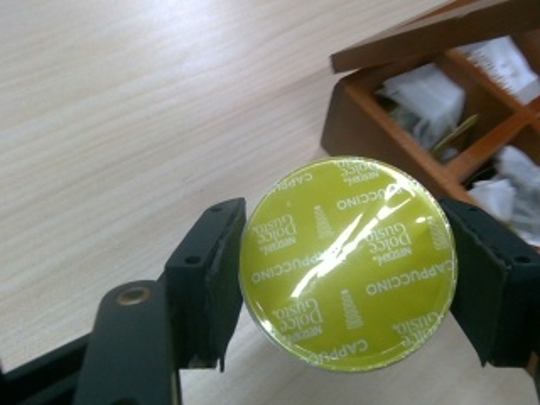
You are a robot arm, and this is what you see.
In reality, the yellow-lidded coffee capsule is 46 mm wide.
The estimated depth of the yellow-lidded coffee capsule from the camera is 77 mm.
